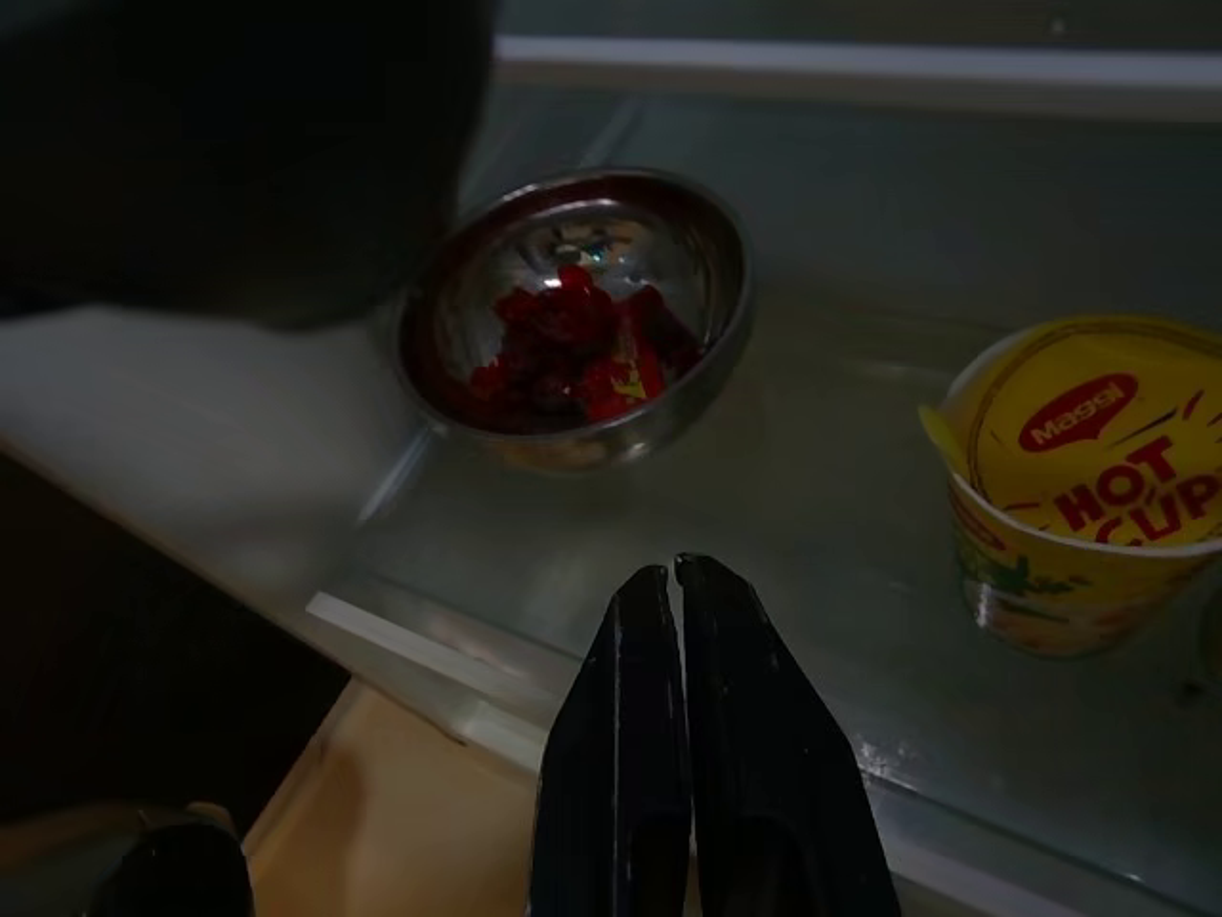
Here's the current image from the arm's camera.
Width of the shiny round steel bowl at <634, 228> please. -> Roughly 0.169 m.
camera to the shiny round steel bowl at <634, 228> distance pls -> That's 0.391 m.
